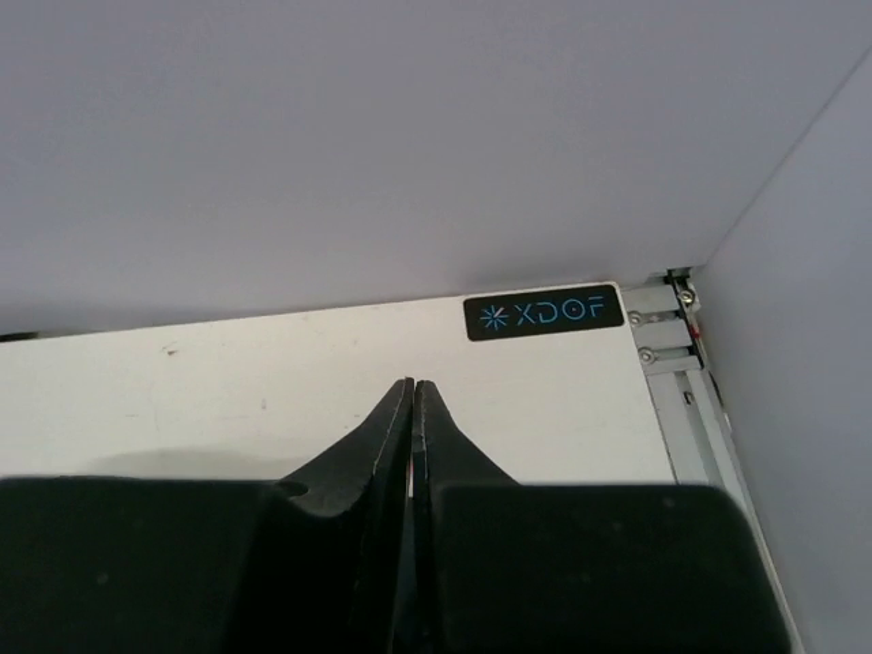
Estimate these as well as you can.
Operator: how far ahead of the gripper tips is the XDOF label along its axis
Robot: 0.168m
Operator: Left/right offset of the XDOF label with respect to the end effector?
Robot: 0.080m right
Operator: I need to line up with the metal rail. How far sideways?
Robot: 0.176m right
Operator: Ignoring left-right and up-down, how far ahead of the fingers along the approach axis is the metal rail?
Robot: 0.156m
